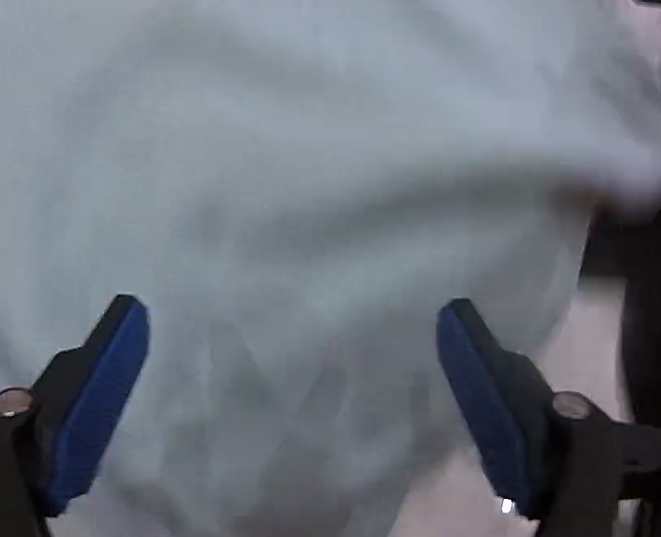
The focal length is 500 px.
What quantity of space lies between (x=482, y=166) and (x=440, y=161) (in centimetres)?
2.0

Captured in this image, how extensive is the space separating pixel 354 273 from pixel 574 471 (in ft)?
0.444

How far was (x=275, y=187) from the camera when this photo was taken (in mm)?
195

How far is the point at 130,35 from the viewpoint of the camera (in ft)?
0.648

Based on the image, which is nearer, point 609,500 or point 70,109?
point 609,500

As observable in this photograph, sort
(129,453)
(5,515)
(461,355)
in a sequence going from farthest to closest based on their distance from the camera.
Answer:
(129,453) → (461,355) → (5,515)

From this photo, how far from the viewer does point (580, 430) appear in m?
0.077

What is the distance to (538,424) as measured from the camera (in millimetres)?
83

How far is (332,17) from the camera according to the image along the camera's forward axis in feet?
0.698

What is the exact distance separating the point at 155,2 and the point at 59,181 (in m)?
0.096

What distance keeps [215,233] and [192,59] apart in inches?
3.18

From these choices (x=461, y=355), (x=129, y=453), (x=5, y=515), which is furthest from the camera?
(x=129, y=453)

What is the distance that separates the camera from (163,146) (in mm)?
193

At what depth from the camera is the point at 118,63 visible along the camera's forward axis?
196mm

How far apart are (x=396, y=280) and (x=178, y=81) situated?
0.125m

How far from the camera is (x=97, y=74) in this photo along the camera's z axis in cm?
19.3

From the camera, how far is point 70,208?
0.183 meters

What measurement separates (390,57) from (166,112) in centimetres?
10.3

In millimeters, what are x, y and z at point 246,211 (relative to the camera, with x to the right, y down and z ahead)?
(-33, -22, 193)

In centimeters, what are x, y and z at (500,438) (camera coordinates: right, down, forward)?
(3.2, 3.3, 8.7)

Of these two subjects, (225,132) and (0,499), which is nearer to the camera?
(0,499)

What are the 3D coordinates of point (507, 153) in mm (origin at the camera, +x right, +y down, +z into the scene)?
(79, -49, 207)

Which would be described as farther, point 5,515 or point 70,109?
point 70,109
